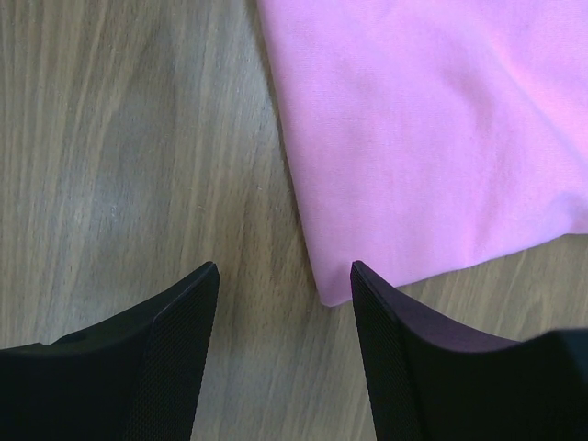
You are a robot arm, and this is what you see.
Query: Can you tell if the spot at pixel (272, 315) is more than 0.3 meters away from the camera?
Result: No.
Query: How far off is the spot at pixel (176, 344) from whoever took this picture? Answer in a sentence.
Result: The range from the camera to the spot at pixel (176, 344) is 0.100 meters.
Query: From where the camera stands, is the spot at pixel (545, 243) or the spot at pixel (324, 27) closer? Answer in a sentence.
Result: The spot at pixel (545, 243) and the spot at pixel (324, 27) differ in depth, and the closer of them is the spot at pixel (324, 27).
Query: Please compute the straight-line distance between the spot at pixel (375, 226) and the spot at pixel (545, 243). Answer in a sentence.
Result: distance from the spot at pixel (375, 226) to the spot at pixel (545, 243) is roughly 0.097 meters
